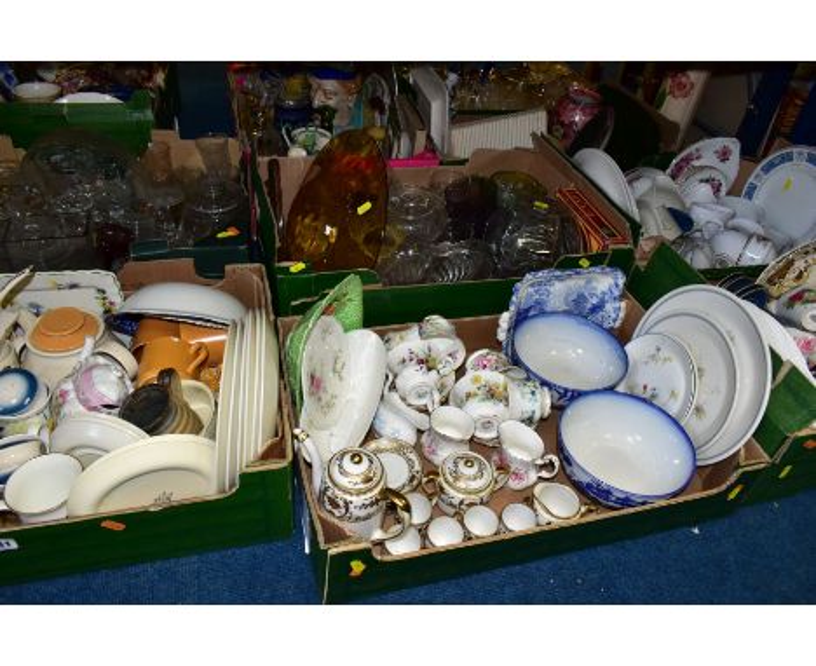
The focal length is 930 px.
The blue and white bowl at (625,448) has a width of 20 centimeters.
Of the blue and white bowl at (625,448) and the white saucer at (145,475), the camera is farther from the blue and white bowl.
A ruler laid along the teapot at (354,490) would read about 17 centimeters.
The blue and white bowl at (625,448) and the teapot at (354,490) are 43 centimeters apart.
